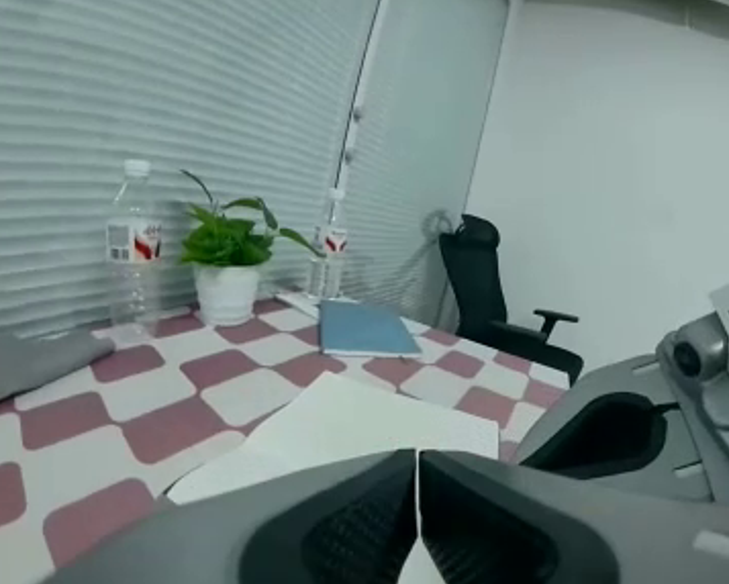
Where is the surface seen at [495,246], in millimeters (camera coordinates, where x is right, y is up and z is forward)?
(725, 265, 1613)

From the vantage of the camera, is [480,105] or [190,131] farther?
[480,105]

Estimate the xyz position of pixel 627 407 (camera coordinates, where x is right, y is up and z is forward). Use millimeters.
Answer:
(136, -61, 120)

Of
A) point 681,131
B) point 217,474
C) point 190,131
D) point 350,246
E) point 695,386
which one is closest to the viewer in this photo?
point 695,386

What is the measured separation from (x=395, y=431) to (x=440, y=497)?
0.20 meters

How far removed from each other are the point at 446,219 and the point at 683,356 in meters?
1.47

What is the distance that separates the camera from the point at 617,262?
1.39m

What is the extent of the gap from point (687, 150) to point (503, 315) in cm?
151.1

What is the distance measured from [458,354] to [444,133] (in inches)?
41.25

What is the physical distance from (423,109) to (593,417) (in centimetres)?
111.6

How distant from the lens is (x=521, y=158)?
5.045ft

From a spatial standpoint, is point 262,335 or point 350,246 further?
point 350,246

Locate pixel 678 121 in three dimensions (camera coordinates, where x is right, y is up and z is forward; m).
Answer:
(1.757, 1.036, 1.093)

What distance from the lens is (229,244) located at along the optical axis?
0.45m

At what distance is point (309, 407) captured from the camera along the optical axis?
301 millimetres

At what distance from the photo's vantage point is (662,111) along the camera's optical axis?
1131 mm

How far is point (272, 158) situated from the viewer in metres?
0.59

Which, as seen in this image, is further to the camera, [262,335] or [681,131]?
[681,131]

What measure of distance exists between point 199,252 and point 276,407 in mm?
256

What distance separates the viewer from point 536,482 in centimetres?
6.6

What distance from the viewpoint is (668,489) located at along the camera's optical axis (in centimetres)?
7.8

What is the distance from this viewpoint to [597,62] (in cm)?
126.1

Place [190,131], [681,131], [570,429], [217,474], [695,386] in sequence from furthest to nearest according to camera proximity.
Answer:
[681,131], [190,131], [217,474], [570,429], [695,386]
